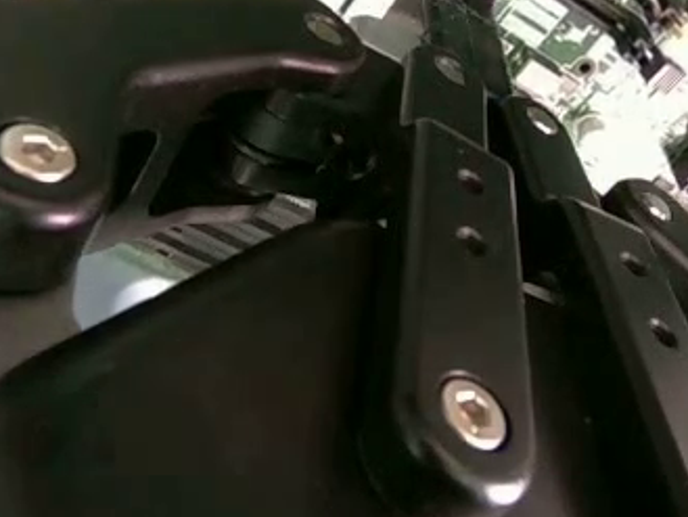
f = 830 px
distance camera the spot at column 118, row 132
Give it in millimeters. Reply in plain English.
Close to 84 millimeters.
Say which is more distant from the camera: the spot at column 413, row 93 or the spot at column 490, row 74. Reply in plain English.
The spot at column 490, row 74, I'd say.
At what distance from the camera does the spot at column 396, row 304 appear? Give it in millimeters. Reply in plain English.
Depth: 79 millimeters.
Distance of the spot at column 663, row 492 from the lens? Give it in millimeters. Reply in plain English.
Close to 75 millimeters.
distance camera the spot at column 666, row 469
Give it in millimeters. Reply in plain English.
The depth is 76 millimeters.
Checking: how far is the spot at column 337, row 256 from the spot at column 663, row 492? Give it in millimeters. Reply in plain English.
Close to 39 millimeters.
